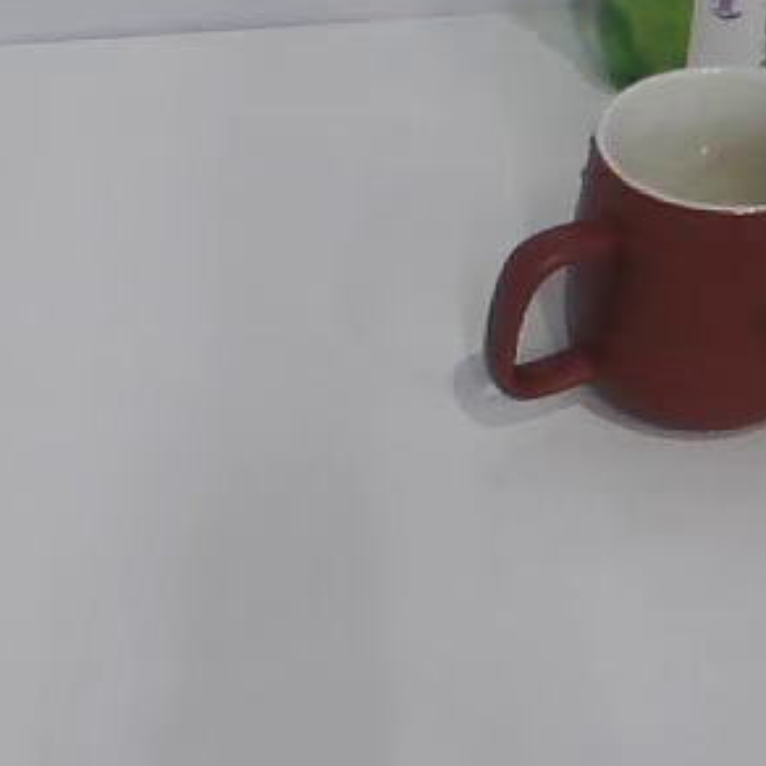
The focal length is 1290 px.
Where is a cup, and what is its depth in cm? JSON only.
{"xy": [712, 240], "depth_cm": 35.7}
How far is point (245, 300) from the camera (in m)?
0.475
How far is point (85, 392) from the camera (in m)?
0.442
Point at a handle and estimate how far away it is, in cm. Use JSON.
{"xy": [554, 250], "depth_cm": 37.7}
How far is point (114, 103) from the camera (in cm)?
57.4
